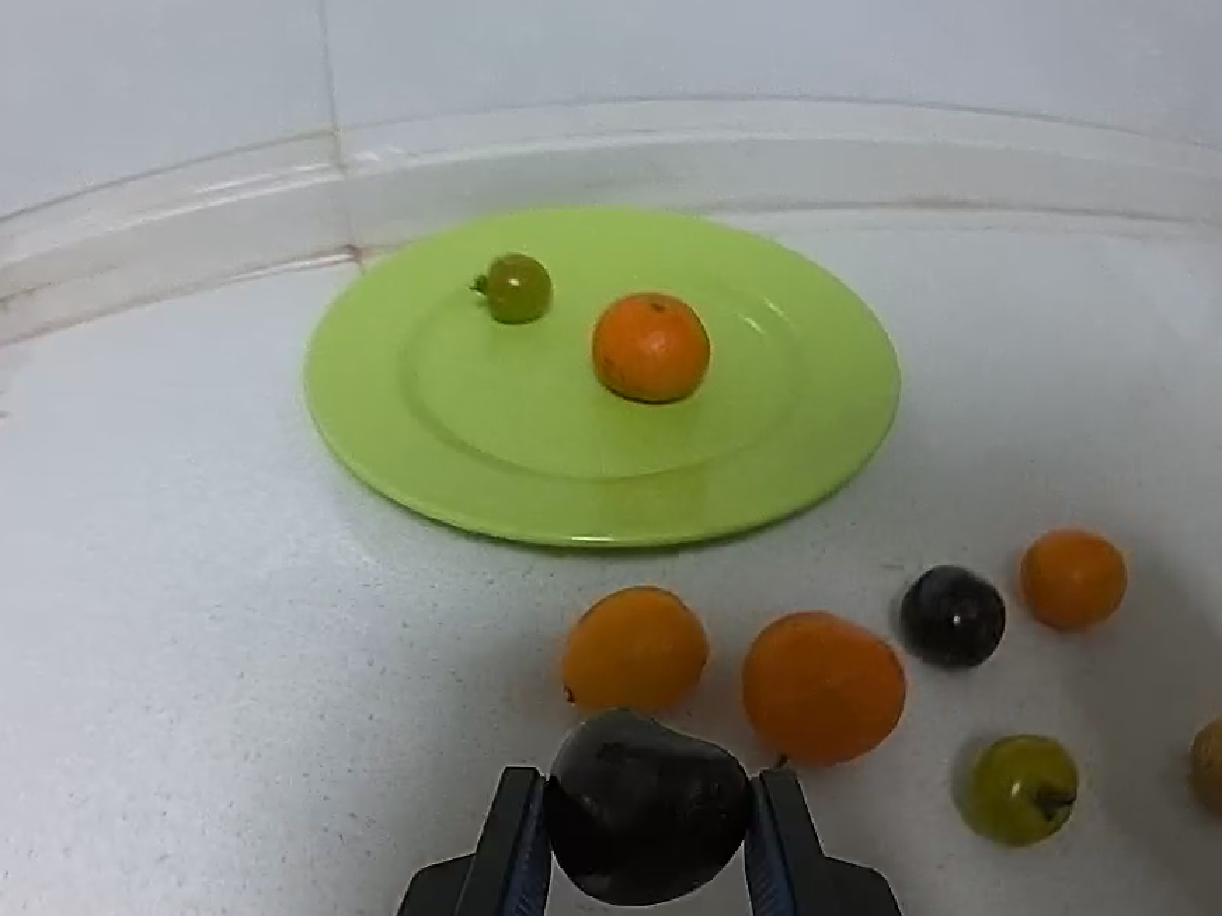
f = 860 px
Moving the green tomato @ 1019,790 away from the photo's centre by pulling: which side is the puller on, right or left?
right

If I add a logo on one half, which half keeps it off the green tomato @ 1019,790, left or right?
left

